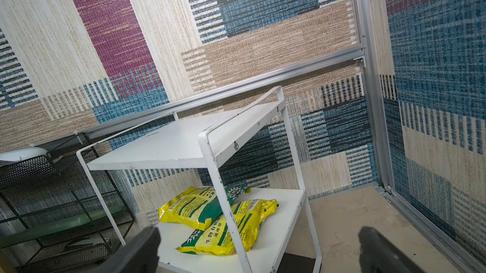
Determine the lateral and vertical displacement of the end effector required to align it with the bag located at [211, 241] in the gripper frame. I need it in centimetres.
7.7 left, 22.0 down
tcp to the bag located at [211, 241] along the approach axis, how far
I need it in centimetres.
15.5
